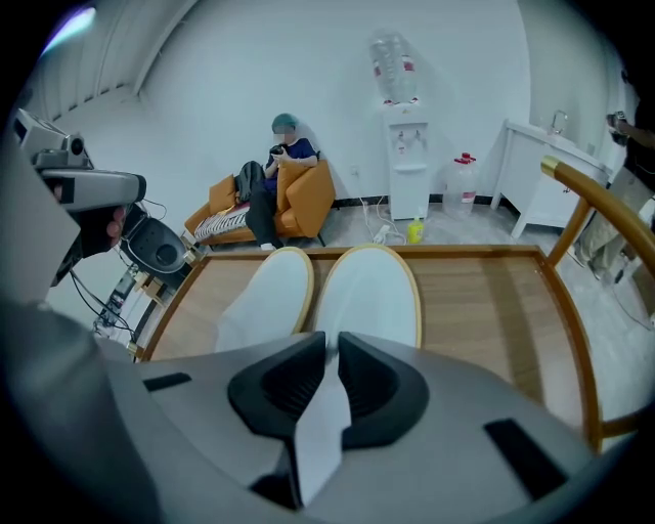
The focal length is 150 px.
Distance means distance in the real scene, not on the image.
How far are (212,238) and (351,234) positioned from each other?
1.504 m

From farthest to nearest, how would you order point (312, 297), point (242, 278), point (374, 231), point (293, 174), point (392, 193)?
point (374, 231) > point (392, 193) > point (293, 174) > point (242, 278) > point (312, 297)

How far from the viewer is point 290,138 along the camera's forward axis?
1.046m

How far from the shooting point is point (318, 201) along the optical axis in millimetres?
1161

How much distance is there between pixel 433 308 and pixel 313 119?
58.12 inches

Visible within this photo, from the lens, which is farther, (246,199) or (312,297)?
(246,199)

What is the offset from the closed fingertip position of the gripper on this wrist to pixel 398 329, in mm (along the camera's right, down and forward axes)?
(69, 14, 21)

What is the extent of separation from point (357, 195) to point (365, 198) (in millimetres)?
85

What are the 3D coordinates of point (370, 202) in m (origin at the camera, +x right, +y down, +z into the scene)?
(0.398, -0.558, 1.478)

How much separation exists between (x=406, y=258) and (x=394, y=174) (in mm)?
1023

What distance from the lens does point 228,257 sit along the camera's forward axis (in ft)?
0.933

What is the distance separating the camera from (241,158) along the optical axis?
51.83 inches

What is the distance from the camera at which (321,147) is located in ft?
3.866

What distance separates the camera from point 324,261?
22.2 cm

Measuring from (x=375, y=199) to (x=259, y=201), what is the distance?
1.063 meters

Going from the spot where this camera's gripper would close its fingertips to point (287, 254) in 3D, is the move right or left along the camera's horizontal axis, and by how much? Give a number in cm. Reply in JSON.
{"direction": "left", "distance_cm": 5.9}

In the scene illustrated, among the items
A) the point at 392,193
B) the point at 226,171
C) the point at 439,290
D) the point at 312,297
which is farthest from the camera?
the point at 226,171

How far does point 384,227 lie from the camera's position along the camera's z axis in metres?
1.193

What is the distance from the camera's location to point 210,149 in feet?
4.125

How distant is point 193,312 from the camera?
0.210m

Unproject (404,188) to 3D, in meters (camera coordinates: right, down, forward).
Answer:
(0.540, -0.505, 1.015)

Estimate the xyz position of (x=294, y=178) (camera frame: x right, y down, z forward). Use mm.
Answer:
(-254, -530, 951)

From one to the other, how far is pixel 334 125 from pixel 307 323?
141.1cm

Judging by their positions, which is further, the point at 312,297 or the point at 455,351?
the point at 312,297

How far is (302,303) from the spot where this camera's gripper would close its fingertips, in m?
0.075

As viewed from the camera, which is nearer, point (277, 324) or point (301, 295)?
point (277, 324)

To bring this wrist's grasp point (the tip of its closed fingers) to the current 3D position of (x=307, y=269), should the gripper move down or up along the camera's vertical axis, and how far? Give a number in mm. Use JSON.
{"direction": "up", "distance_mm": 36}
